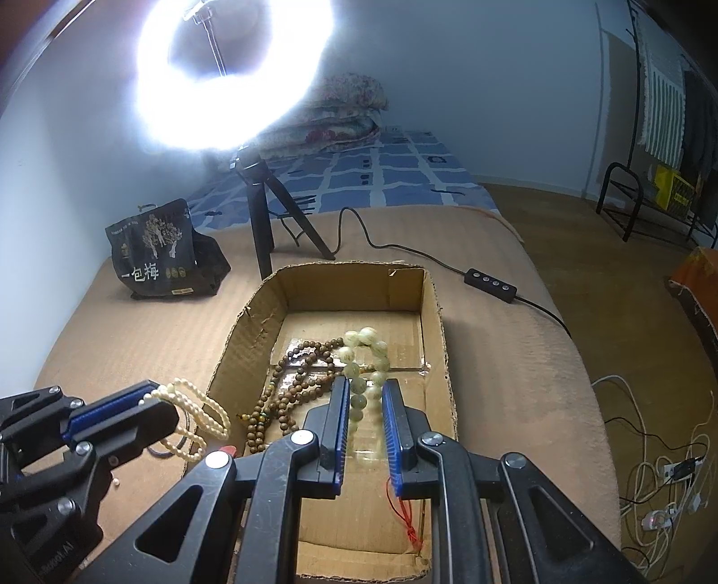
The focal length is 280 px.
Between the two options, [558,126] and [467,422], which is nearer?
[467,422]

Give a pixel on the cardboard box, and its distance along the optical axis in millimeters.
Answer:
[433, 315], 233 millimeters

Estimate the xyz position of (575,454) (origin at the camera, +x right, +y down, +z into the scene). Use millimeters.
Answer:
(194, 129, 169)

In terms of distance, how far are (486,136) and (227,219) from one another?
1.44m

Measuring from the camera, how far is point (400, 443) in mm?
77

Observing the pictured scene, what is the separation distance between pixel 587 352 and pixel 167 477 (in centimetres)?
94.4

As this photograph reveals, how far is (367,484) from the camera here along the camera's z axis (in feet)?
0.59

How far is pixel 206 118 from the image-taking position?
222 millimetres

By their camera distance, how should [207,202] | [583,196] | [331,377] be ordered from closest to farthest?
[331,377], [207,202], [583,196]

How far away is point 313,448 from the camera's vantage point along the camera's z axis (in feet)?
0.25

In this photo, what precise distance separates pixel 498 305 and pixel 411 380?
14.9 centimetres

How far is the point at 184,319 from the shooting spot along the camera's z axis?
0.34 meters

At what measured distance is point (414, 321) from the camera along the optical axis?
288 millimetres

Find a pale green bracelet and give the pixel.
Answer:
(366, 360)

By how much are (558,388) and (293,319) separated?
0.30 meters

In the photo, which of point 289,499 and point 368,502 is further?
point 368,502

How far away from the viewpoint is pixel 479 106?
43.08 inches

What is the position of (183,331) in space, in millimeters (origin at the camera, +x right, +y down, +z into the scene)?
(-246, 27, 324)

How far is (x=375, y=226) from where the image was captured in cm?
45.7
